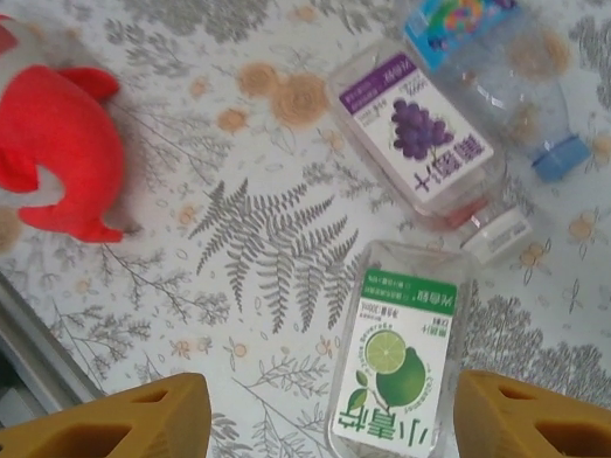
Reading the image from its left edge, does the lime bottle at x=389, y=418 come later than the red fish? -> yes
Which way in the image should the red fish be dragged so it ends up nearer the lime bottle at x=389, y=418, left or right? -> right
